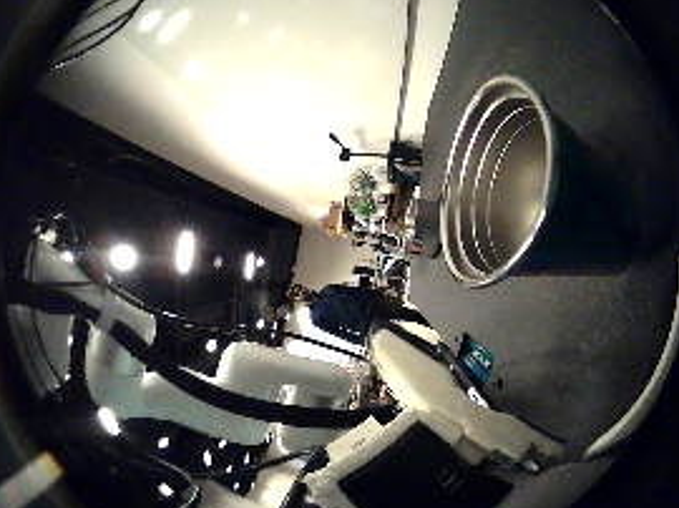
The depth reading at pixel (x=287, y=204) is 3.98 m.
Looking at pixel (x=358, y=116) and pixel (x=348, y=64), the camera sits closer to pixel (x=348, y=64).
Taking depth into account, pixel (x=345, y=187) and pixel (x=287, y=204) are 2.07 m apart.
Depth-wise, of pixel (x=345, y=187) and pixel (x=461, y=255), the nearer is pixel (x=461, y=255).
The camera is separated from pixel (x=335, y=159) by 1.59 m.
